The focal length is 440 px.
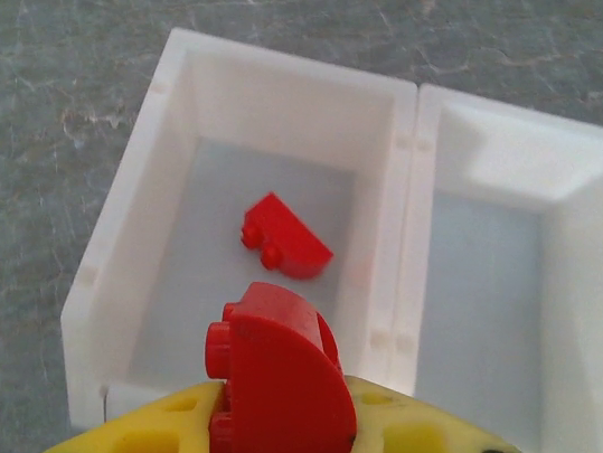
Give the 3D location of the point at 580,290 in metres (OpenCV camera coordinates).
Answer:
(0.146, 0.034, 0.234)

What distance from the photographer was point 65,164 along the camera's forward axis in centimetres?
25.7

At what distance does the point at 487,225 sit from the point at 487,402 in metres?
0.104

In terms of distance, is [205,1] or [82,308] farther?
[205,1]

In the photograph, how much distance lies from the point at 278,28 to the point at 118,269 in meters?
0.221

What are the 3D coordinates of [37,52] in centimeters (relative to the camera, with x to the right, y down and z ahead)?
(-17.4, -11.5, 28.3)

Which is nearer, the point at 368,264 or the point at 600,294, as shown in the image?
the point at 368,264

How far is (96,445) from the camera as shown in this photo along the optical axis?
0.063 metres

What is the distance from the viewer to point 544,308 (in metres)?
0.259

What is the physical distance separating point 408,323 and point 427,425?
0.103 m

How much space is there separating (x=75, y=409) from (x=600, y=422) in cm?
23.0

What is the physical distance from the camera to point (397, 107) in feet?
0.677

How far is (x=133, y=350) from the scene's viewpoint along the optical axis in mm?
221

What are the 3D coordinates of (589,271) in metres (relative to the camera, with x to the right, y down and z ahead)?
(0.148, 0.023, 0.230)

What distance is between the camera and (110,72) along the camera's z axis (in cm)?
28.5

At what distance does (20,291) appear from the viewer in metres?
0.227

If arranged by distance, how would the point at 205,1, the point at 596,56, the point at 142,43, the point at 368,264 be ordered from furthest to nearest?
the point at 596,56
the point at 205,1
the point at 142,43
the point at 368,264

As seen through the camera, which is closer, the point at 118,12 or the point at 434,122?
the point at 434,122

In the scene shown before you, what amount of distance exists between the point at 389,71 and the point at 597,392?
0.755ft

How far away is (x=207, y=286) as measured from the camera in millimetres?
240

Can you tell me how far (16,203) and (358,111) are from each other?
0.649 ft

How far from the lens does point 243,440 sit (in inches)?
2.56

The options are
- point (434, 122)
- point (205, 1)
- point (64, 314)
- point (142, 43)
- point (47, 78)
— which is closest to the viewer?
point (64, 314)
